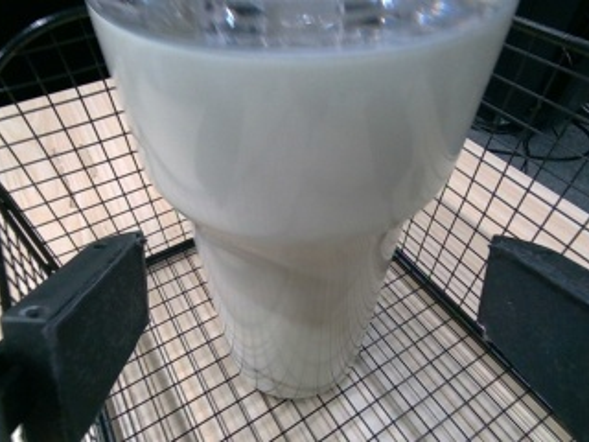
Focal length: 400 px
Along the camera's viewing axis, the point at (352, 306) is 140 millimeters out.
The estimated distance from the point at (271, 284) to the point at (260, 139) is 58 millimeters.
By my estimate, the point at (159, 81) is 71 millimeters from the camera.
The range from the camera to the point at (260, 139) is 73 millimeters.
Comparing how far the point at (253, 220) and the point at (271, 284) are from the camera, the farther is the point at (271, 284).
